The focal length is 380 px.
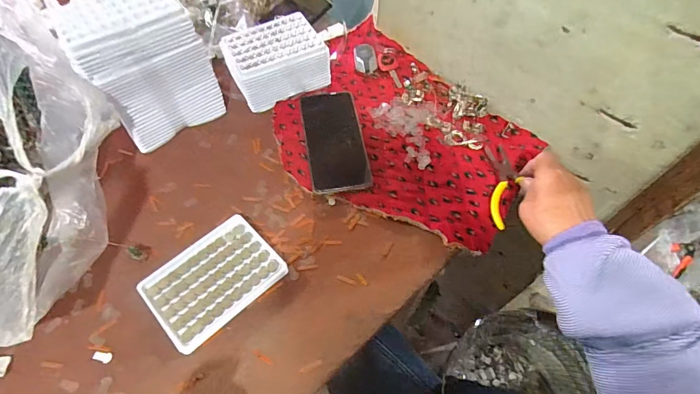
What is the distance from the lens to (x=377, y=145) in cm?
51.5

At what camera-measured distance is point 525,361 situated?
3.246ft

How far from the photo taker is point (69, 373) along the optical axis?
14.52 inches

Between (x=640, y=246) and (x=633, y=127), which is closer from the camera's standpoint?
(x=633, y=127)

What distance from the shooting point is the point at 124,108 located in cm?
46.8

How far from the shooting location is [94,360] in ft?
1.22

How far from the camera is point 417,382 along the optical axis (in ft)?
1.70

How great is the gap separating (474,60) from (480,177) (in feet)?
0.53

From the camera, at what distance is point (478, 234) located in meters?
0.45

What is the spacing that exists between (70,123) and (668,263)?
150.9 centimetres

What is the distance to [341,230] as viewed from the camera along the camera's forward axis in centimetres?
45.2

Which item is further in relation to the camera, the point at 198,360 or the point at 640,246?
the point at 640,246

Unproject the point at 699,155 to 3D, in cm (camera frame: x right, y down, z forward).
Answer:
(74.0, -8.7, 80.1)

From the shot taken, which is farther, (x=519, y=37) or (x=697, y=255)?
(x=697, y=255)

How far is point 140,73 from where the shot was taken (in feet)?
1.47

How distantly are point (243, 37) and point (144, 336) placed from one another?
1.323 ft

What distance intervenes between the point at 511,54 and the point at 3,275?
1.830 ft

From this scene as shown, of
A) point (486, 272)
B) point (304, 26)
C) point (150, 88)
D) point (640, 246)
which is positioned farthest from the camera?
point (640, 246)

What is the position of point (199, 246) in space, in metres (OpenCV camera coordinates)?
(-0.169, 0.056, 0.424)

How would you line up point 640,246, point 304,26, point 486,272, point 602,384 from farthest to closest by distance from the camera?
point 640,246 > point 486,272 > point 304,26 > point 602,384

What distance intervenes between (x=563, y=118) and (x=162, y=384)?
1.765 feet

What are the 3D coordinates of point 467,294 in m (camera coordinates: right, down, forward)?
(0.284, 0.237, 0.912)

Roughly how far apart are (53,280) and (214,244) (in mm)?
149
